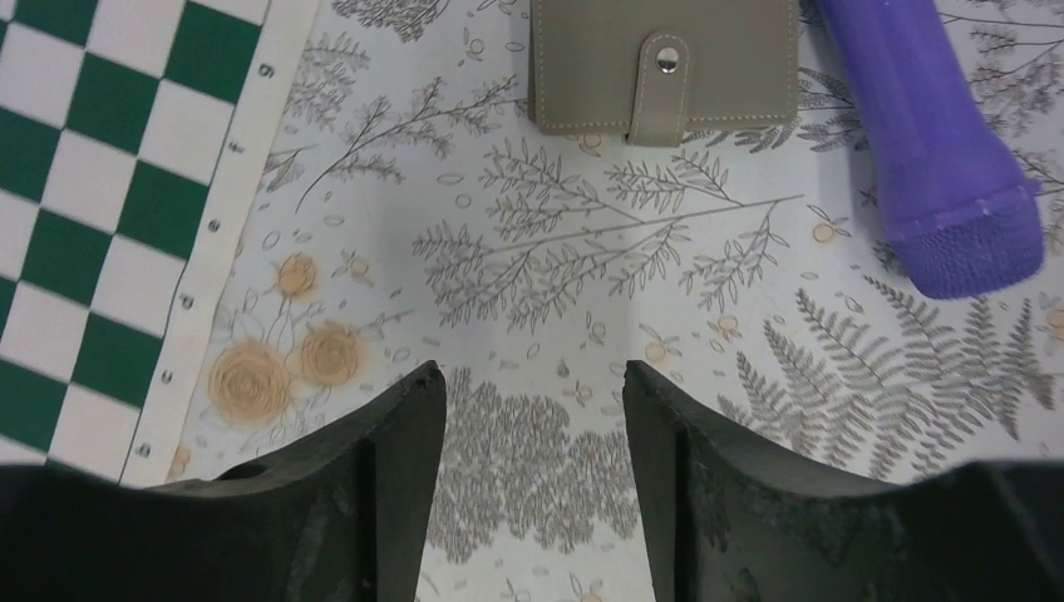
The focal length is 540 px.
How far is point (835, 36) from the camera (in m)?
0.210
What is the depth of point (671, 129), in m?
0.216
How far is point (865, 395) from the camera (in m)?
0.235
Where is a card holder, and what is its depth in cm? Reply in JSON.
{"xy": [651, 69], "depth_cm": 21.2}
